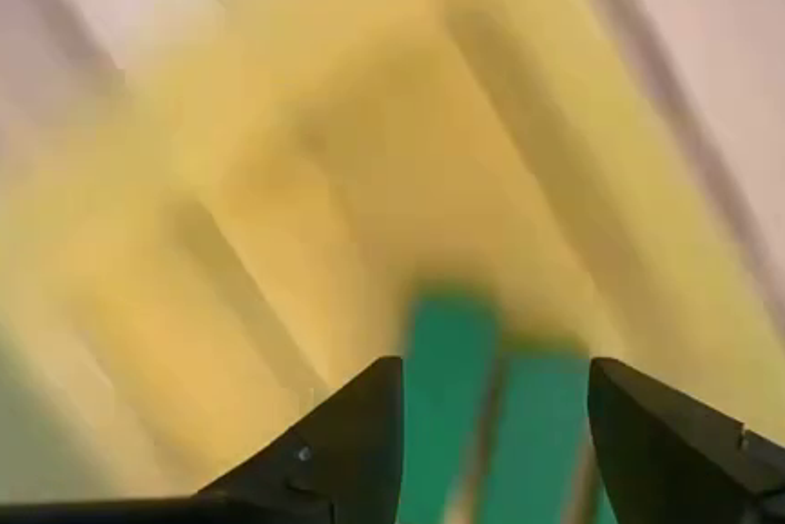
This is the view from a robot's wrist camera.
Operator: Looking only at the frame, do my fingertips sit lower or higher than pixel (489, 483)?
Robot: In the frame, the fingertips appear higher than pixel (489, 483).
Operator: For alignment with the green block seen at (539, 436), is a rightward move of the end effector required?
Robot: yes
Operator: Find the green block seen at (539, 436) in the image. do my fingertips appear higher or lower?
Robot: The fingertips are higher in the image.
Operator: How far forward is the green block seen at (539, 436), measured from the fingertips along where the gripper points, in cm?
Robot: 4.4 cm more.
